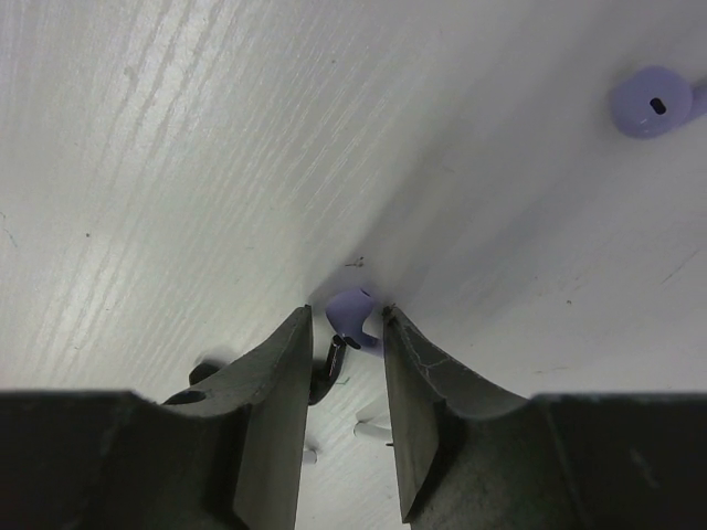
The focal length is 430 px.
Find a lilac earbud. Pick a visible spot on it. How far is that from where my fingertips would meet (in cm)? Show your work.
Where the fingertips would meet: at (348, 315), depth ≈ 14.9 cm
Lilac earbud: at (656, 102), depth ≈ 10.0 cm
Forward = object depth - fingertip depth = 10.0 - 14.9 = -4.9 cm
Right of the fingertips ≈ 7.3 cm
Down from the fingertips ≈ -5.5 cm
Straight-line distance = √(forward² + right² + down²) = √((-4.9)² + 7.3² + (-5.5)²) = 10.4 cm
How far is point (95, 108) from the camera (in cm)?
12.0
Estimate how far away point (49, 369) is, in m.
0.184
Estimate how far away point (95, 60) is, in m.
0.113
